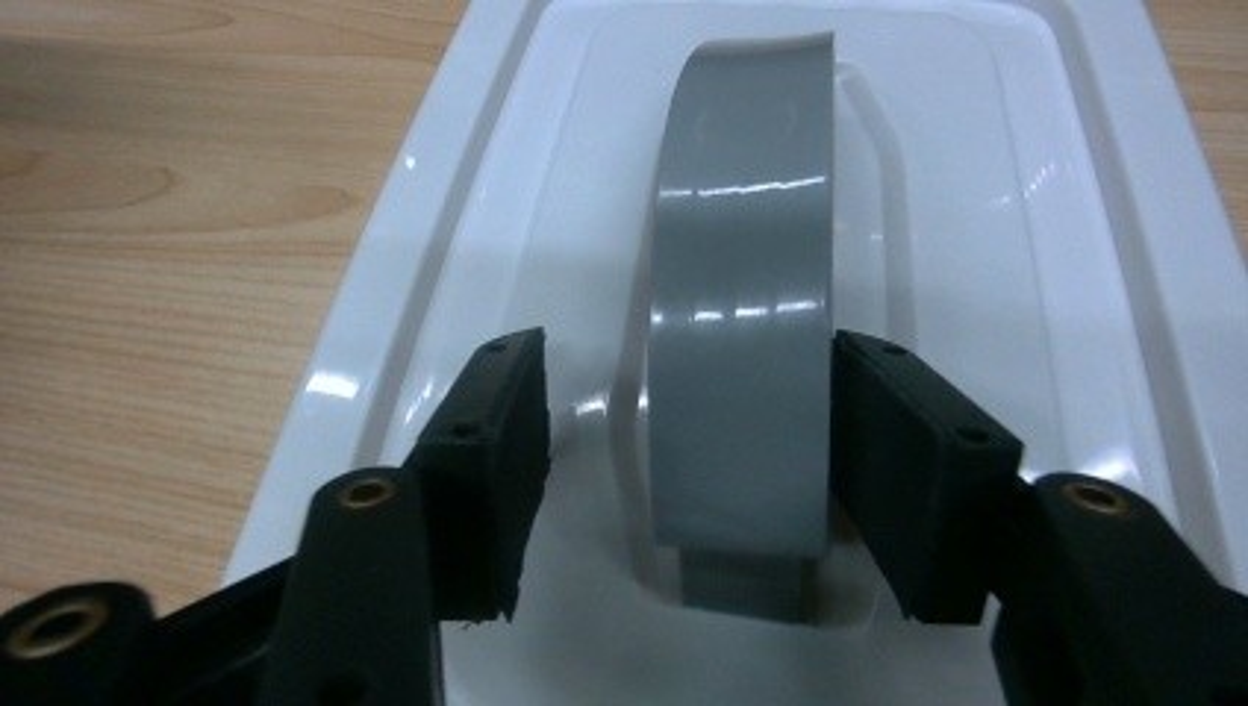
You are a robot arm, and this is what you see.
For someone standing behind the camera and looking the same way, is the white lid to their left or right? Answer in JSON.

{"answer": "right"}

From the camera's spot, on which side of the grey tape roll should I tell someone to look for the white lid, right or left? Answer in JSON.

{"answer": "right"}

